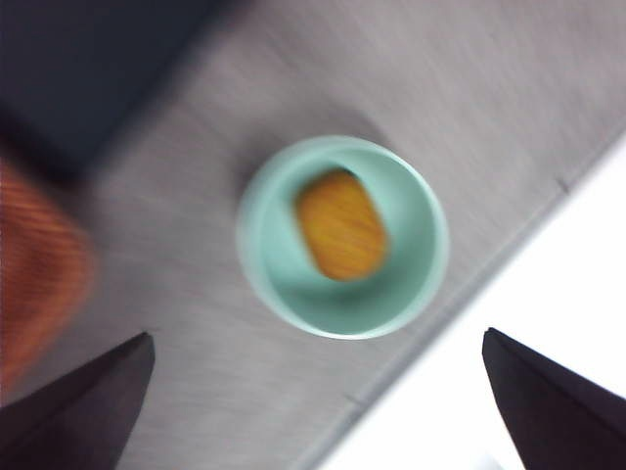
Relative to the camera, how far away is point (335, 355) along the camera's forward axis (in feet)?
1.096

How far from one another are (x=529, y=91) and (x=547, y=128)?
0.096ft

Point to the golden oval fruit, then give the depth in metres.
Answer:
(341, 225), 0.282 metres

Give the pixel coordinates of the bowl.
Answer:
[431,283]

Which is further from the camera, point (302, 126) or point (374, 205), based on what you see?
point (302, 126)

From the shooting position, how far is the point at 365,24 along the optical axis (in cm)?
31.0

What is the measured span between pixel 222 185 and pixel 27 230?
0.454 ft

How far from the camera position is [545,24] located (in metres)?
0.309

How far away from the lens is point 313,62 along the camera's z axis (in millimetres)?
313

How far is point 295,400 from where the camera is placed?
337 millimetres

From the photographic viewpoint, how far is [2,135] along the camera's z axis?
12.27 inches

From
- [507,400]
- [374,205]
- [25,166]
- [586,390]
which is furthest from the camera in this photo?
[25,166]

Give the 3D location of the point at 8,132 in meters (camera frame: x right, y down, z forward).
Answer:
(-0.219, -0.072, 0.312)

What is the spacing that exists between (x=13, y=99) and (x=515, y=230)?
36.9 cm

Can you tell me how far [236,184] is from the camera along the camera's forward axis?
323mm

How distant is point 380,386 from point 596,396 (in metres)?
0.265

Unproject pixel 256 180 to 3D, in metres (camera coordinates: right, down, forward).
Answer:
(-0.046, -0.040, 0.323)

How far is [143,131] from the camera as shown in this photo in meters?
0.318

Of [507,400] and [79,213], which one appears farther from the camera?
[79,213]
